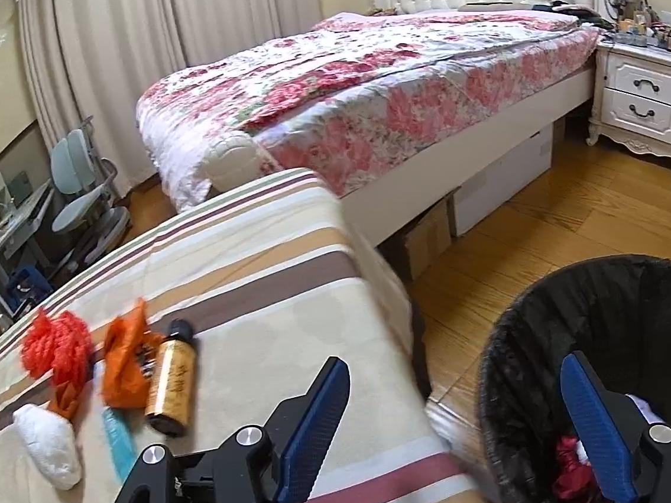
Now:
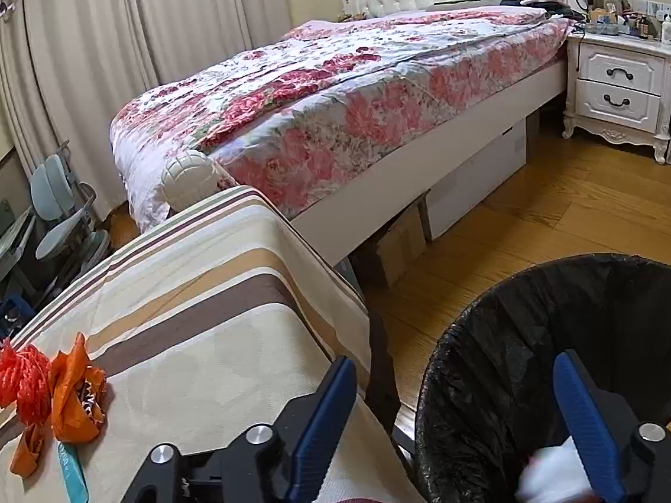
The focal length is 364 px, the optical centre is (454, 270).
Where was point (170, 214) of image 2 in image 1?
[214, 192]
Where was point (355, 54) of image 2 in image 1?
[395, 49]
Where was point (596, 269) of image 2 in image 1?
[632, 268]
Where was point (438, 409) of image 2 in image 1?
[495, 384]
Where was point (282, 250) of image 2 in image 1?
[348, 232]
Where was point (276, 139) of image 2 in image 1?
[319, 127]
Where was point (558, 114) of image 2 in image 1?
[584, 121]
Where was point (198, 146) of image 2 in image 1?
[242, 128]
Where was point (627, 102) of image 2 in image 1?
[652, 113]
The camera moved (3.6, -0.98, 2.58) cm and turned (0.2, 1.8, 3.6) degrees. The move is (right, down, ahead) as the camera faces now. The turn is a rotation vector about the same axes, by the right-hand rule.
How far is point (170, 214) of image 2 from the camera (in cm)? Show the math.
Match in image 1: (214, 192)
Lens distortion: too large to triangulate
Depth ~ 45.3 cm
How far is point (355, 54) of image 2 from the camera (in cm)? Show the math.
Match in image 1: (395, 49)
Lens distortion: too large to triangulate
Depth ~ 77.9 cm
